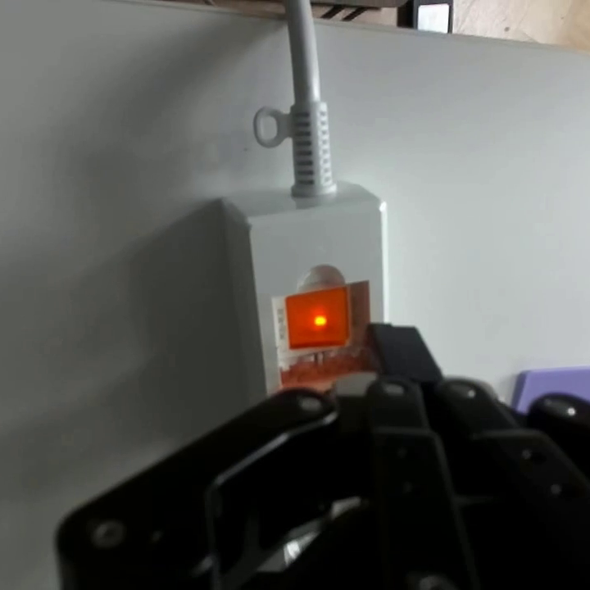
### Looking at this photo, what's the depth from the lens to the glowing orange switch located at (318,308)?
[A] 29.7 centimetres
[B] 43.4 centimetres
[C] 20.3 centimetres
C

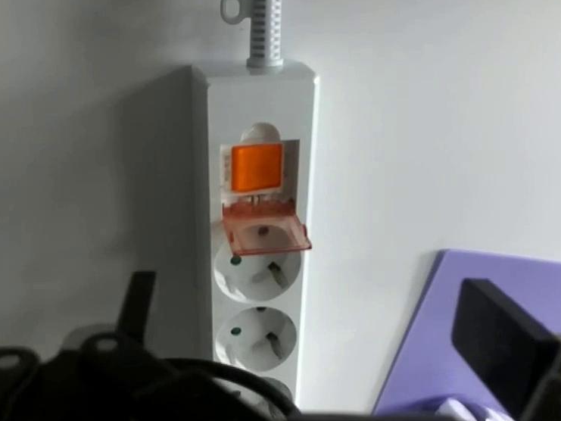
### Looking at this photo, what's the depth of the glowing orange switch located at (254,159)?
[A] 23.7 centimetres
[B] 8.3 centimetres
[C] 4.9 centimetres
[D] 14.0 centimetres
A

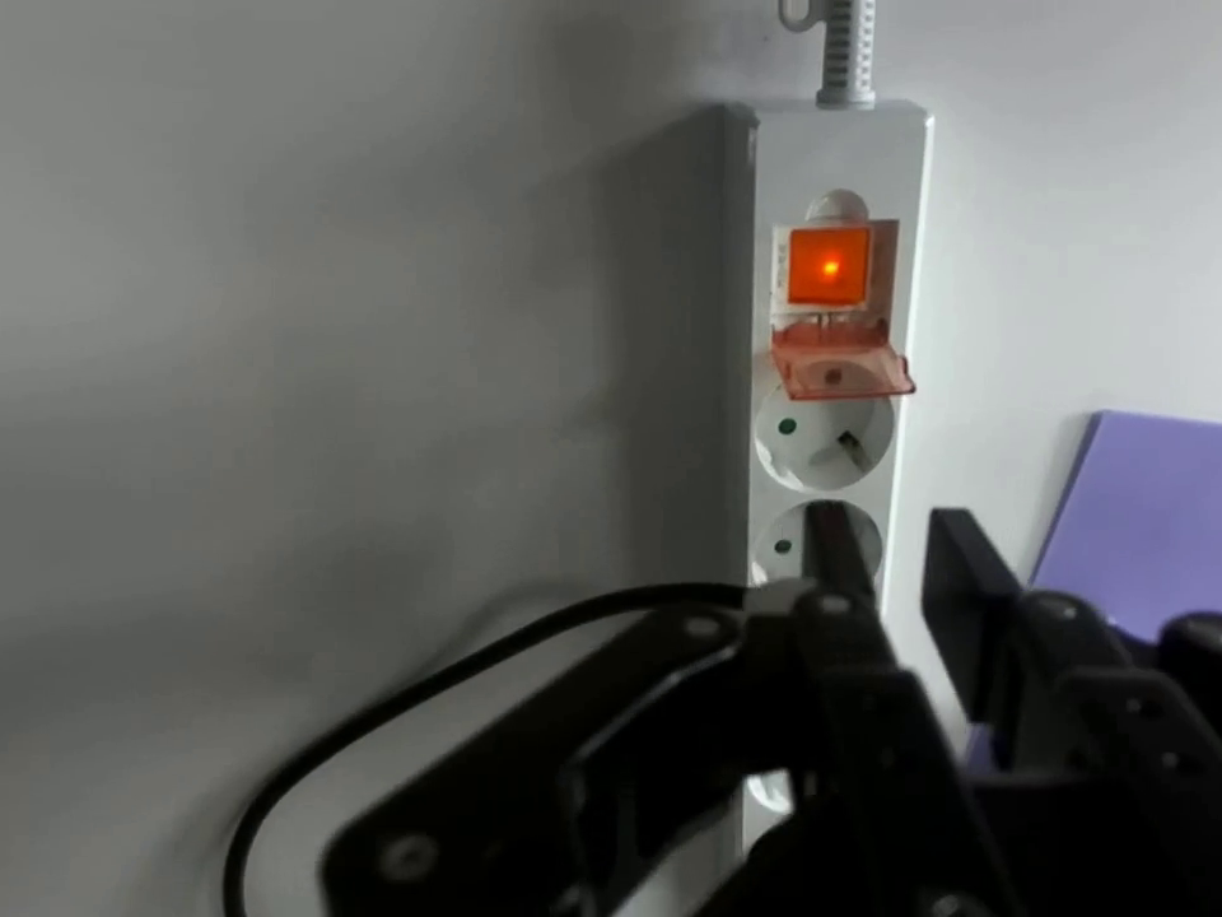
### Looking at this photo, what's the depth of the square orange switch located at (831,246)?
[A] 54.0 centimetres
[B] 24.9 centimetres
B

